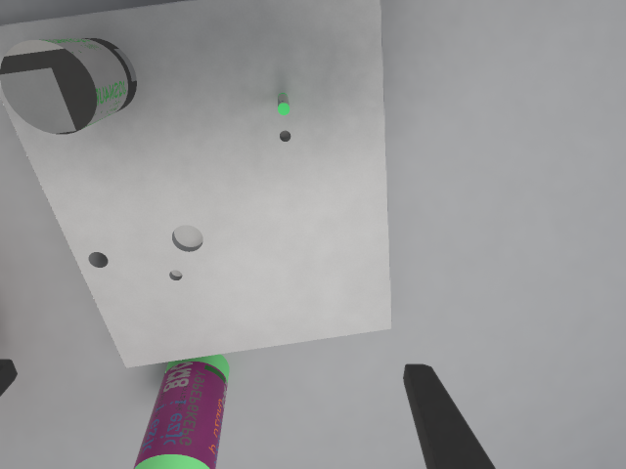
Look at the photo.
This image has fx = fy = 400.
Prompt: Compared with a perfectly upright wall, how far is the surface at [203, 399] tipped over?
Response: 0°

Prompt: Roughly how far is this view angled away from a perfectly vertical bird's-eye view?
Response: 28°

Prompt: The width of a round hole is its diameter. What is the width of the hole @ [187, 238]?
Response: 0.7 inches

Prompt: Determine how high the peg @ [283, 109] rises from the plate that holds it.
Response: 1.3 inches

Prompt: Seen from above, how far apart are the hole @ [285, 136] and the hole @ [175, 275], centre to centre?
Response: 4.3 inches

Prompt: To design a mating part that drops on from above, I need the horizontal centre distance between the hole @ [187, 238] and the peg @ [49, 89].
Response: 3.7 inches

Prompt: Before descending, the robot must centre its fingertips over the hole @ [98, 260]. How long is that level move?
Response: 4.0 inches

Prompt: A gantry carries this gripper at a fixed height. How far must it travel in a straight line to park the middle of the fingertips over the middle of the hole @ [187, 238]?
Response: 2.0 inches

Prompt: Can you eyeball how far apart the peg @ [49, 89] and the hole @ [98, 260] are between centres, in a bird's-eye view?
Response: 4.1 inches

